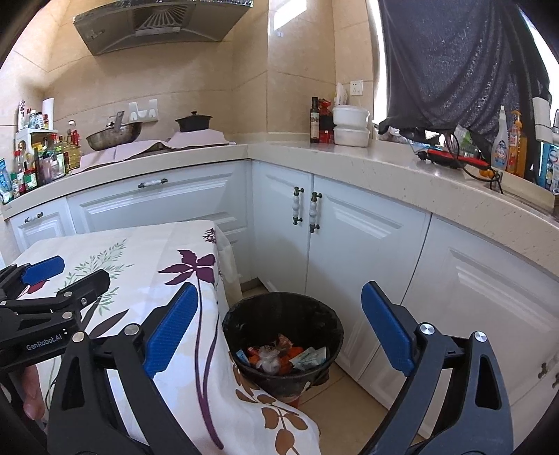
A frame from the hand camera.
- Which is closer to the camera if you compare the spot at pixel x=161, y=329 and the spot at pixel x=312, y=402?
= spot at pixel x=161, y=329
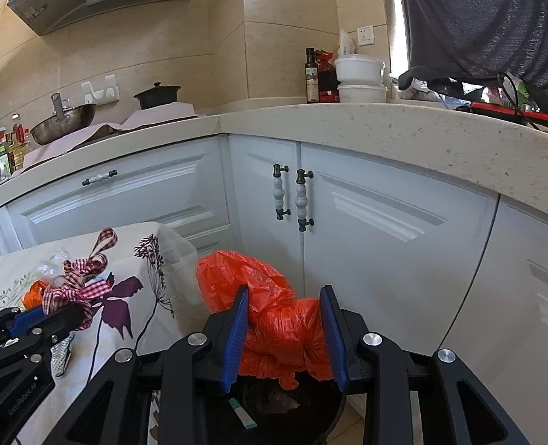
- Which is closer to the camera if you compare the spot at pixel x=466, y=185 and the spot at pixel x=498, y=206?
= spot at pixel x=498, y=206
